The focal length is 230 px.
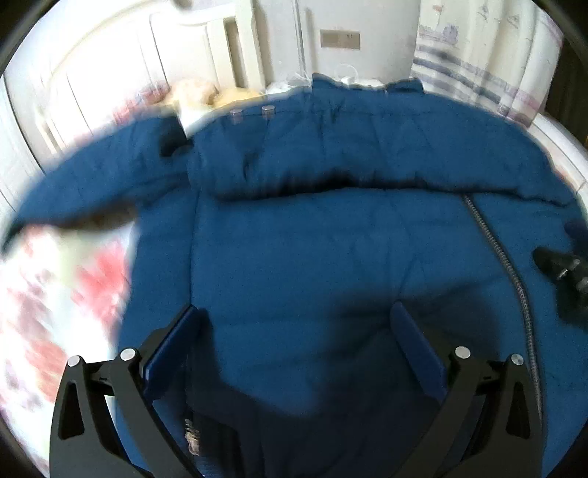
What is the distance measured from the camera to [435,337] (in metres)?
0.070

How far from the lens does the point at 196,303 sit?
10.8 cm

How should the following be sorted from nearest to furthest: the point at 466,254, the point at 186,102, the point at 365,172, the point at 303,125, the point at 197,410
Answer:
the point at 197,410
the point at 466,254
the point at 365,172
the point at 303,125
the point at 186,102

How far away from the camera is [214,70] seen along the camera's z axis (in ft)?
2.404

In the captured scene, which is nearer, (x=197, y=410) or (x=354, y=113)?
(x=197, y=410)

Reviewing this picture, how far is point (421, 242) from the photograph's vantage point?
11.6 centimetres

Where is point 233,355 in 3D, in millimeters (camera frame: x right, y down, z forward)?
(-28, 50, 91)

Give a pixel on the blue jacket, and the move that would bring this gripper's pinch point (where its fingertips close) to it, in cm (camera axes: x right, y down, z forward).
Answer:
(349, 250), offset (2.8, -3.1, -1.3)

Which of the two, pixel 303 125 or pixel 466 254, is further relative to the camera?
pixel 303 125

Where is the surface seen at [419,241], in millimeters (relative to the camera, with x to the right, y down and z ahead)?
(71, -1, 116)

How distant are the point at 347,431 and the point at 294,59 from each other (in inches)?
43.99

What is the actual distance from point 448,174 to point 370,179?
0.066 m

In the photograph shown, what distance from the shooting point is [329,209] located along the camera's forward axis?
5.38 inches

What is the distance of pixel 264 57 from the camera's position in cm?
73.8

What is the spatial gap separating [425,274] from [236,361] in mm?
102

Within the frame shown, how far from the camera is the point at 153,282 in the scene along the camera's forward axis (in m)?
0.116

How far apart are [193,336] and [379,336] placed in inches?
3.40

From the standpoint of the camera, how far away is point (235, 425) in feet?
0.237
